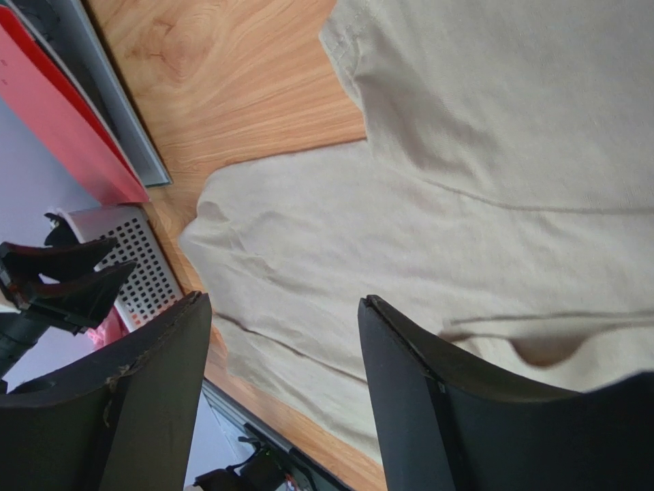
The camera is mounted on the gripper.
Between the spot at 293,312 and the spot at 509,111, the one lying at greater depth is the spot at 293,312.
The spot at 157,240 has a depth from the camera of 67.8 cm.
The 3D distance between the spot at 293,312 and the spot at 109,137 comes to 28.3 cm.
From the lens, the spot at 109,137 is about 46.8 cm away.
